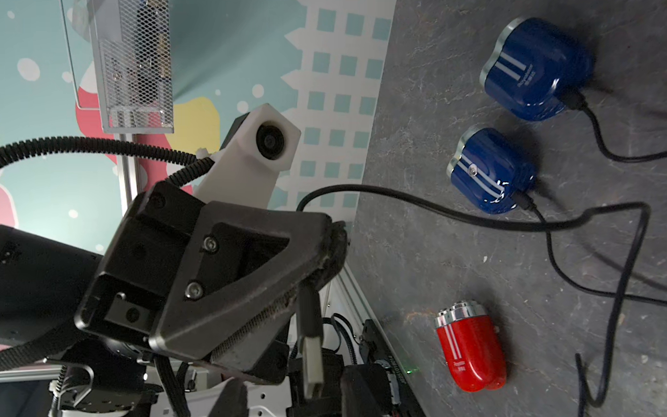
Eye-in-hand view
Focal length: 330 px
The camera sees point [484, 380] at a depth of 0.292m.
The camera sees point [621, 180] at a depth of 0.230m.
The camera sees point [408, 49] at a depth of 0.478m.
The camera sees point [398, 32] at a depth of 0.504m.
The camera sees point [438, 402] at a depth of 0.385m.
